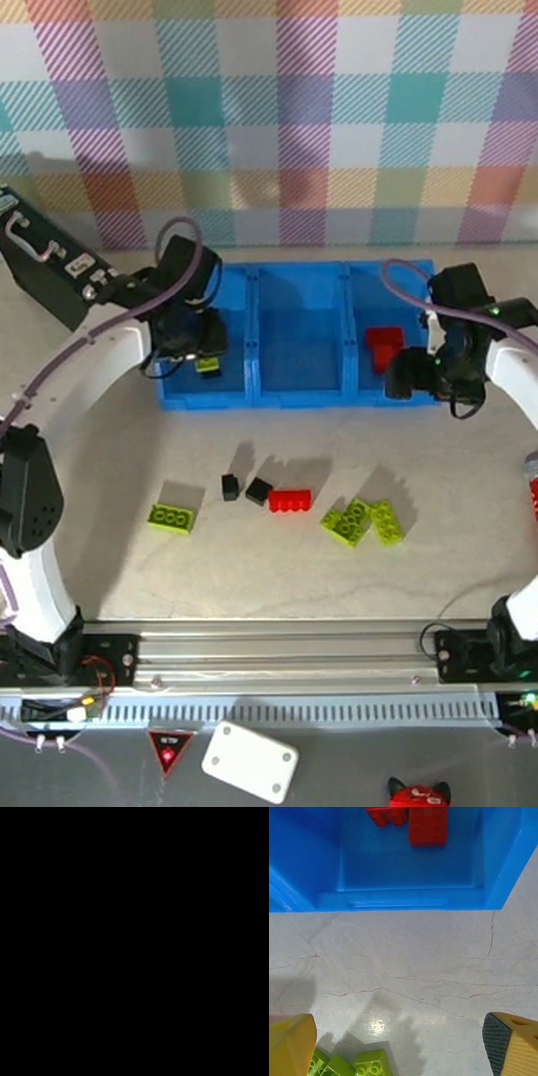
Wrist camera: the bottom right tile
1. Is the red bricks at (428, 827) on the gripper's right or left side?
right
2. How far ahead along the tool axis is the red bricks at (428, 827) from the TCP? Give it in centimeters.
14
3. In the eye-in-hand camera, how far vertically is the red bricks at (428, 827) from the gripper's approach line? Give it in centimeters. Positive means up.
8
